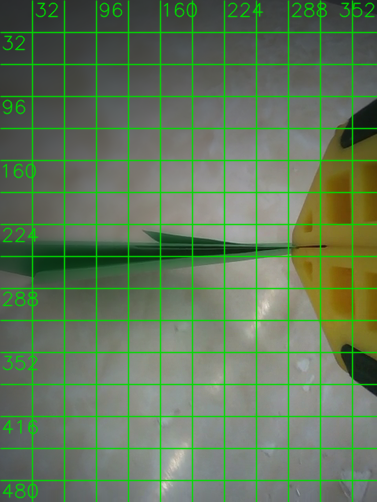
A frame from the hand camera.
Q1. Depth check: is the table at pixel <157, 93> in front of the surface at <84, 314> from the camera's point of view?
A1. nope

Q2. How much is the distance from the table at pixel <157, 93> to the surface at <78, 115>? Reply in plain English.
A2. As the crow flies, the table at pixel <157, 93> to the surface at <78, 115> is 7.8 cm.

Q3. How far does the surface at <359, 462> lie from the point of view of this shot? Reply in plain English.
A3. The surface at <359, 462> has a depth from the camera of 15.4 cm.

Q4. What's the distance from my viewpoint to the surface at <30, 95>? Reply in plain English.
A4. The surface at <30, 95> has a depth from the camera of 30.3 cm.

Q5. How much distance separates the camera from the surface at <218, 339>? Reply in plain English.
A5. Looking through the camera, the surface at <218, 339> is about 18.5 cm away.

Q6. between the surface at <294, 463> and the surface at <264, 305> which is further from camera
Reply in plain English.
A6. Comparing how far the surface at <294, 463> and the surface at <264, 305> are from the camera, the farther is the surface at <264, 305>.

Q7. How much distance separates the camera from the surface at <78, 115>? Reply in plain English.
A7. The estimated depth of the surface at <78, 115> from the camera is 28.7 cm.

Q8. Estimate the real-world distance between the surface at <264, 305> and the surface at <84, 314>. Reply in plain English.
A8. The straight-line distance between the surface at <264, 305> and the surface at <84, 314> is 11.4 cm.

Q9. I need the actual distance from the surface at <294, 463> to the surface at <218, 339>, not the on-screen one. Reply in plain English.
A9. Measured point to point, the surface at <294, 463> and the surface at <218, 339> are 7.2 cm apart.

